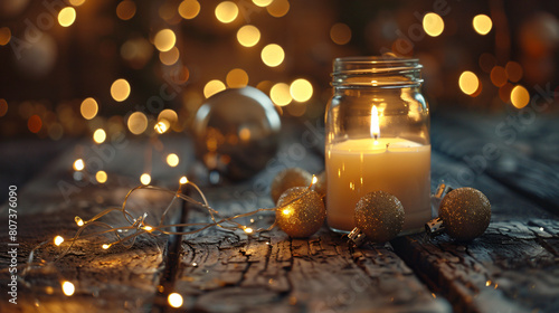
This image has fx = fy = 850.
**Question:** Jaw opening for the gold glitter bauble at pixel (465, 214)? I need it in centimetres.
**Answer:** 3.7 centimetres

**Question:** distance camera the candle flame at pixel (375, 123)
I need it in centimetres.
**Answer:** 64.8 centimetres

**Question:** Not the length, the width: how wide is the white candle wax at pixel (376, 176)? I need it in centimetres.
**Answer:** 7.7 centimetres

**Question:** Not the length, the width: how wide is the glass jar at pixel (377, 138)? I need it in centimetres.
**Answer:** 7.8 centimetres

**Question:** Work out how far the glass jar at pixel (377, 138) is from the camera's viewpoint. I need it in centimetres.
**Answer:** 65.8 centimetres

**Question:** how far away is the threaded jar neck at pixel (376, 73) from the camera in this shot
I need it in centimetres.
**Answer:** 64.2 centimetres

